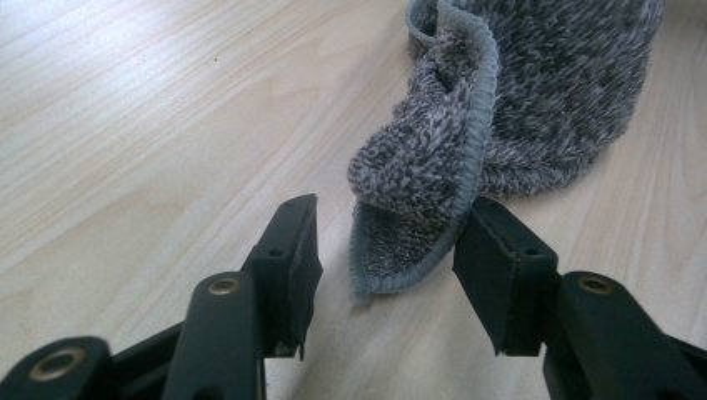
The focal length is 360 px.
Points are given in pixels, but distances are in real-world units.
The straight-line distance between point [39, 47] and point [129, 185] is 10 centimeters.
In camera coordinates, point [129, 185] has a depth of 14 centimeters.
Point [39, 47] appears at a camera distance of 17 centimeters.
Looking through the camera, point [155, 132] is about 15 centimeters away.
